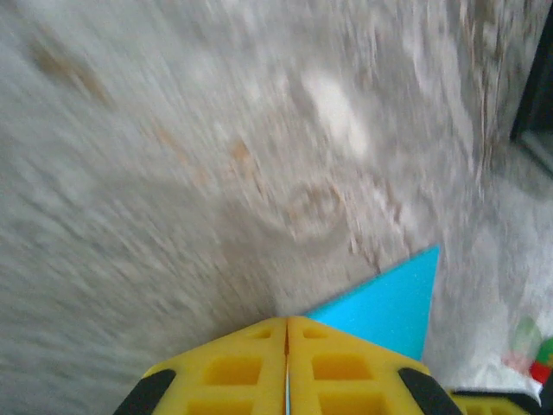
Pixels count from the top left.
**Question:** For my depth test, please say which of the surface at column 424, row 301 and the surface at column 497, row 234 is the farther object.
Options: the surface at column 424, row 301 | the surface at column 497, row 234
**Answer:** the surface at column 497, row 234

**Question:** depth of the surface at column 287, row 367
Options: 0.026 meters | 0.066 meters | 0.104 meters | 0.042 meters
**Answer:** 0.066 meters

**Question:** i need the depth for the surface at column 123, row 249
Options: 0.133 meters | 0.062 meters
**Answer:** 0.062 meters

